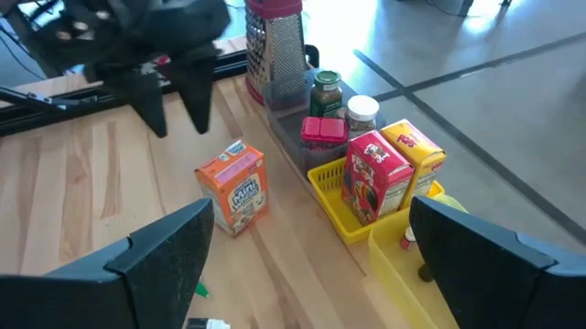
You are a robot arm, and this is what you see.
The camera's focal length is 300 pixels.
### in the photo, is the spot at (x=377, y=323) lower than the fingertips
Yep.

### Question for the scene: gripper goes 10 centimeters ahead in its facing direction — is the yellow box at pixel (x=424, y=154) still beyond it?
Yep.

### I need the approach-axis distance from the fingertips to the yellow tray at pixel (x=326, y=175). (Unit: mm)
Around 302 millimeters.

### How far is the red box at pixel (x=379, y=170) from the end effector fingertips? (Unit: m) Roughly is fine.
Around 0.24 meters.

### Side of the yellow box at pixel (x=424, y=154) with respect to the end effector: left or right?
Right.

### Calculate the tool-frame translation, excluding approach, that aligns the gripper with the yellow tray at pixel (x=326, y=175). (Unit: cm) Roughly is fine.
4 centimeters to the right, then 11 centimeters down.

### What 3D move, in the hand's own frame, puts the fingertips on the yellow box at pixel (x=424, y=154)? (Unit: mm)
141 millimeters to the right, then 55 millimeters down, then 224 millimeters forward.

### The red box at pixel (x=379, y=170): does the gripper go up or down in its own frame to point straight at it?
Down.

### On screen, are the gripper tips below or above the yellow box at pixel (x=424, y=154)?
Below.

